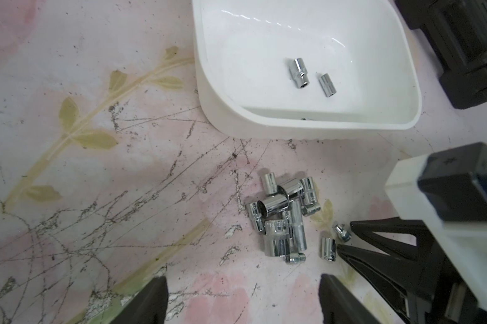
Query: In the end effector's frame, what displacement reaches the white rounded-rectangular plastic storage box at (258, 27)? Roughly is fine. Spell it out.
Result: Seventeen millimetres right / one hundred seventeen millimetres up / two hundred twenty-four millimetres forward.
